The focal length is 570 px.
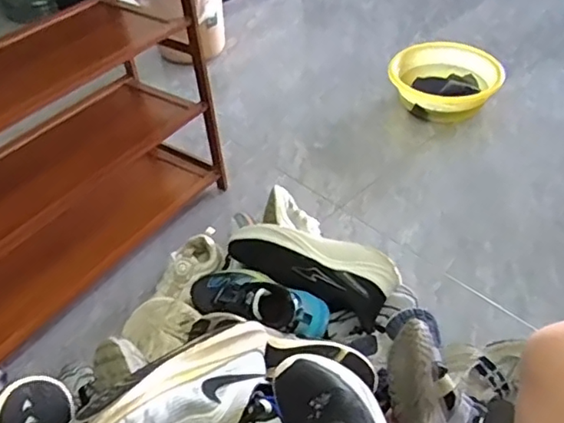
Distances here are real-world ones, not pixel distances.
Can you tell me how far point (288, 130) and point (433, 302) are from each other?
0.595m

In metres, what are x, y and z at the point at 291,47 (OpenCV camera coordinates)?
(0.027, -0.453, 1.587)

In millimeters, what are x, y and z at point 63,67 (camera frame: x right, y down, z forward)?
(-399, -265, 1099)

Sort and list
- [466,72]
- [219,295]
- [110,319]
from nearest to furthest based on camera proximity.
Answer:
[219,295] < [110,319] < [466,72]

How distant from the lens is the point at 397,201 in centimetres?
121.9

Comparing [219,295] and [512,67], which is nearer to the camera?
[219,295]

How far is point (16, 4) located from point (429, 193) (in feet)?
4.660

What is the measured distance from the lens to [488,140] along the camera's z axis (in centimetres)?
134.5

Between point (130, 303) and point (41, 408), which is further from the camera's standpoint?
point (130, 303)

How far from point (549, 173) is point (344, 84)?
22.68 inches

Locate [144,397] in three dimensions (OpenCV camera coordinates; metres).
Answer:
(-0.147, 0.201, 0.640)

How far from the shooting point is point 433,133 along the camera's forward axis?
1.396 meters

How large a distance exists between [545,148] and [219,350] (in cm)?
98.3

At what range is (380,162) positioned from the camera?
1340mm

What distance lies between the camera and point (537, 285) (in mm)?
1034

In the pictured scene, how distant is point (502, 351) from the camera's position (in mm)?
835

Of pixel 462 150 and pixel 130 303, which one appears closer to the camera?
pixel 130 303

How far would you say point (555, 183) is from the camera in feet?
4.009

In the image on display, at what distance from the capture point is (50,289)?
1127 millimetres

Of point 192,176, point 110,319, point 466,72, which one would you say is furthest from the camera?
point 466,72

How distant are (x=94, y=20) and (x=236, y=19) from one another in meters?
0.835

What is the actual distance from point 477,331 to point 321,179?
0.495 metres

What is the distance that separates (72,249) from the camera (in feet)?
3.800
